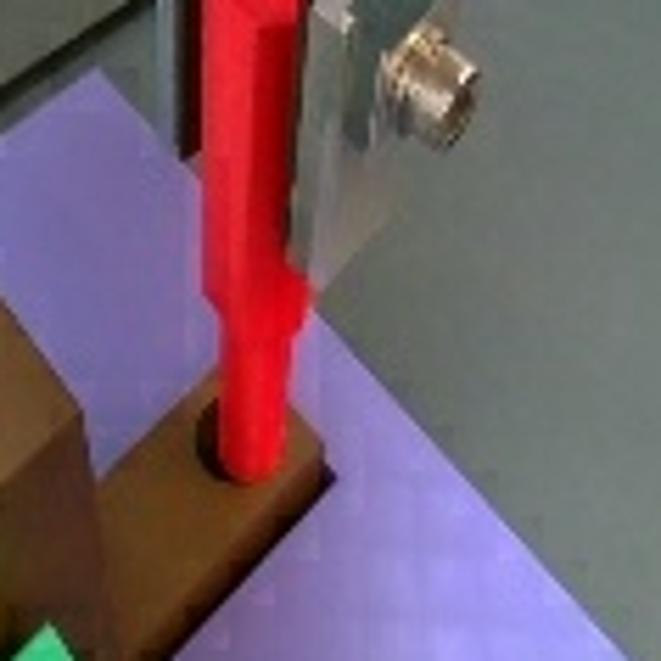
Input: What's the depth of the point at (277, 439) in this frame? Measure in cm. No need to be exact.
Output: 20
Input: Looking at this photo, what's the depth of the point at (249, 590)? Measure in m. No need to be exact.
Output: 0.20
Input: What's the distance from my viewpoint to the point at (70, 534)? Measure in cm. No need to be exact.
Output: 13
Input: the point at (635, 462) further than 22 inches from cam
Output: no
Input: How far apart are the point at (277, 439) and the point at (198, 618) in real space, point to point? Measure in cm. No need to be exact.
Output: 4
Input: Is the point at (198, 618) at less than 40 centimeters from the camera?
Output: yes
